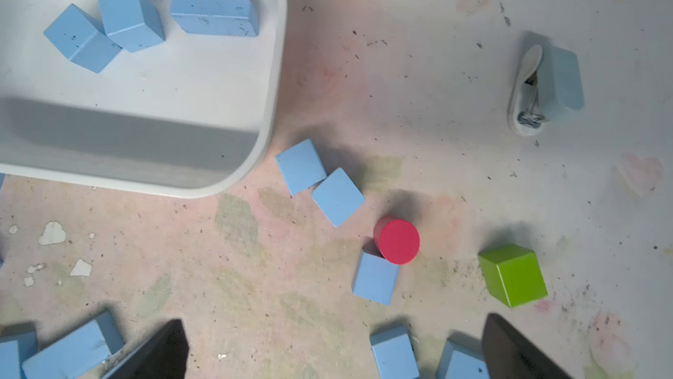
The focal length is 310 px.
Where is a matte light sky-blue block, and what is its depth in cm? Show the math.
Position in the image: (93, 342)
Edge pixels: (62, 338), (83, 373)
Size in the image = √((83 − 62)² + (373 − 338)²) = 41 px
True size ≈ 2.9 cm
Depth = focal length × true size ÷ size in the image = 310 × 2.9 ÷ 41 = 21.9 cm
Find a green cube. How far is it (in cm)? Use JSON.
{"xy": [512, 273], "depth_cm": 22.4}
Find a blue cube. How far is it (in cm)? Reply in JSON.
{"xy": [74, 33], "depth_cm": 23.6}
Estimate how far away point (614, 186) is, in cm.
26.3
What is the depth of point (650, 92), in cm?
27.3
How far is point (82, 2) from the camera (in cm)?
27.0
